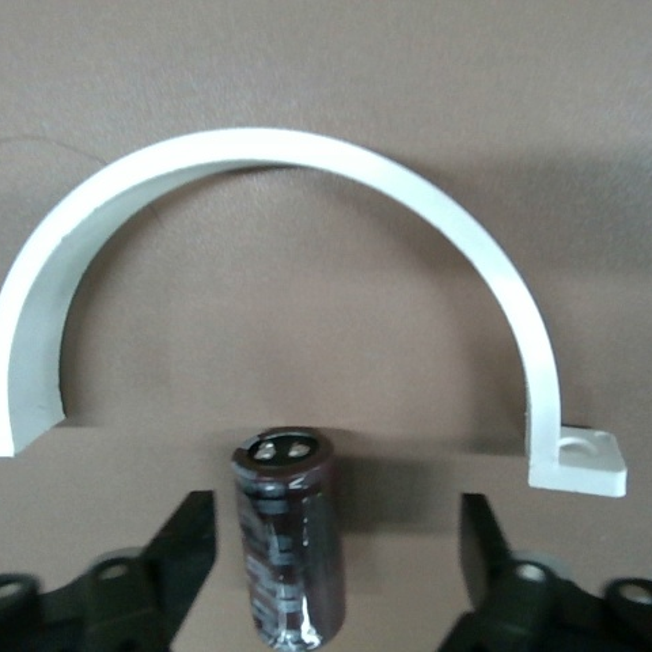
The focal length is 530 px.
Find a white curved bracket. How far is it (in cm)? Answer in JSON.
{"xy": [270, 156], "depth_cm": 12.6}
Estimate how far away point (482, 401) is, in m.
0.162
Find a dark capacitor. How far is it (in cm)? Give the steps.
Pixel: (287, 537)
Endpoints: (243, 544), (339, 535)
Span in the image = sqrt((339 - 243)^2 + (544 - 535)^2) = 96 px
Physical span ≈ 2.9 cm
Distance = focal length * physical span / span in the image = 530 * 2.9 / 96 = 16.0 cm
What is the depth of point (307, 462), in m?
0.151
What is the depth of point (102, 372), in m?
0.170
